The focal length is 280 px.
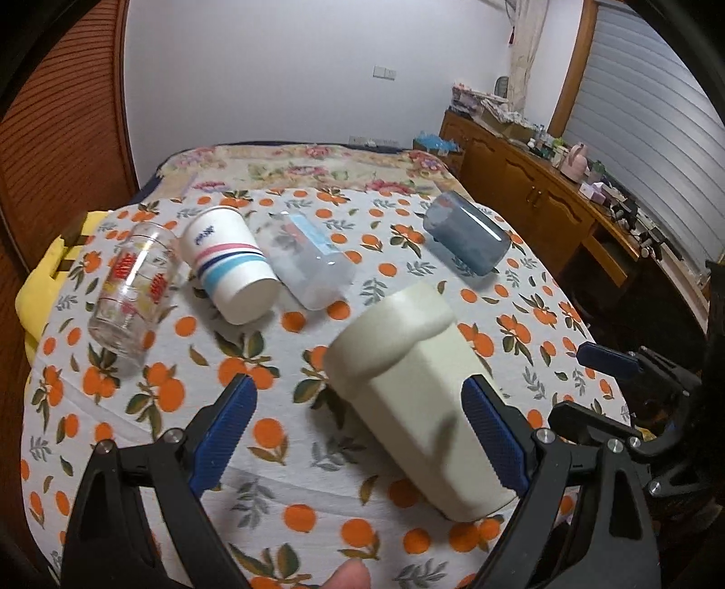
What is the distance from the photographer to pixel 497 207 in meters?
1.548

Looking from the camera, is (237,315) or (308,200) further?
(308,200)

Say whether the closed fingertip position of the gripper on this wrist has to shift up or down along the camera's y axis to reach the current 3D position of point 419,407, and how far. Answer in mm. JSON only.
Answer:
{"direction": "down", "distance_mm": 19}

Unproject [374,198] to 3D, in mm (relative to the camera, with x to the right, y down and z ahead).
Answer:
(21, -153, 398)

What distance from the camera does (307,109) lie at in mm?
1670

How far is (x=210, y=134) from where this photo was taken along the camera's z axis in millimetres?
1578

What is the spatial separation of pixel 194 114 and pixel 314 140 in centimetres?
97.8

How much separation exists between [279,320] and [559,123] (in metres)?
2.184

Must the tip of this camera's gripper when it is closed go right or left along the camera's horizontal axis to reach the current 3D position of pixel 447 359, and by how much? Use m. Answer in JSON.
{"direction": "right", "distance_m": 0.045}

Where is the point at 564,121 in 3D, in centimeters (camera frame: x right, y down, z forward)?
(143.2, -126.1, 124.5)

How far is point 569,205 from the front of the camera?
1.045m

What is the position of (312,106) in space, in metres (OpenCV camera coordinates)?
(-0.356, -1.430, 1.660)

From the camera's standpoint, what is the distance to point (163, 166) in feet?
2.963

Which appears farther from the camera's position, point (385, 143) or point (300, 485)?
point (385, 143)

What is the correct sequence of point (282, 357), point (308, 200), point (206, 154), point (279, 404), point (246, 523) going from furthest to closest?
point (206, 154)
point (308, 200)
point (282, 357)
point (279, 404)
point (246, 523)

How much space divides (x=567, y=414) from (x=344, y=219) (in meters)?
0.317

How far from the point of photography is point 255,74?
1.336 meters

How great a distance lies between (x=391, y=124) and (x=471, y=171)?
2.498 feet

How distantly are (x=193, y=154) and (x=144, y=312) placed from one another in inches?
48.33

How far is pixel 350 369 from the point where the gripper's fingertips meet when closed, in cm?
1.2

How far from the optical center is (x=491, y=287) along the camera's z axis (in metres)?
0.314

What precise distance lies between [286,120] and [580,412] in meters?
2.219

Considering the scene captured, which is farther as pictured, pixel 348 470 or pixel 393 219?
pixel 393 219

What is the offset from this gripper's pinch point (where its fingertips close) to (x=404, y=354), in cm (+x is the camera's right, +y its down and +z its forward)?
(2.2, -0.8, 0.5)

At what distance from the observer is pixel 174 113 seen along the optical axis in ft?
4.364

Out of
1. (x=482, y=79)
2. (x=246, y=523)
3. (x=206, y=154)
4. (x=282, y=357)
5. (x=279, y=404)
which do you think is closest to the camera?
(x=246, y=523)

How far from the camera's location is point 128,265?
16.0 centimetres
